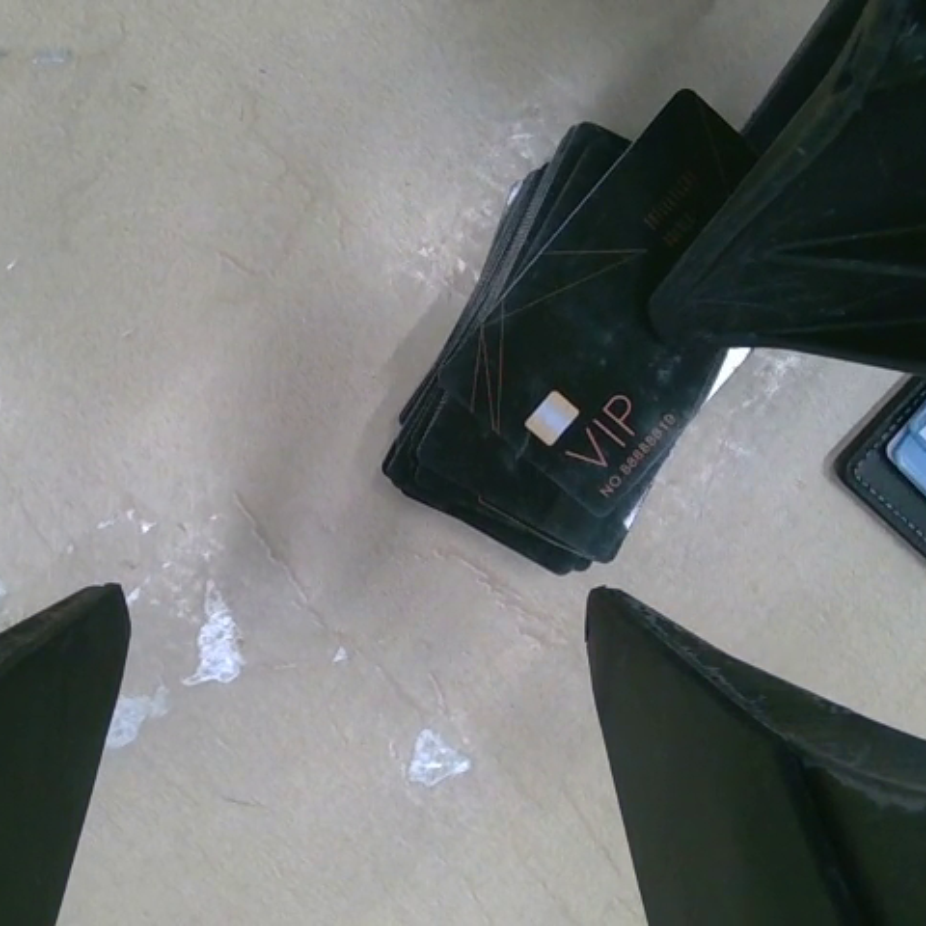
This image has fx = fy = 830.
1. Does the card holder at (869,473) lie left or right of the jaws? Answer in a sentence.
From the hand's current position, the card holder at (869,473) is to the right.
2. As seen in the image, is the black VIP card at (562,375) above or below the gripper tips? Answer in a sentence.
The black VIP card at (562,375) appears above the gripper tips in the image.
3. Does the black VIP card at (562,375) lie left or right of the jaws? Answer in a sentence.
Relative to the end effector, the black VIP card at (562,375) falls on the right.
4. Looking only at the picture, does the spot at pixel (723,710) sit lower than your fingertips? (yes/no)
Yes.
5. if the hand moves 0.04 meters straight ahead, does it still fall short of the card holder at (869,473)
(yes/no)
yes
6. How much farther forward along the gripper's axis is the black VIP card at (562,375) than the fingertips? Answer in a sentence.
The remaining forward travel before the fingers are even with the black VIP card at (562,375) is 0.066 meters.
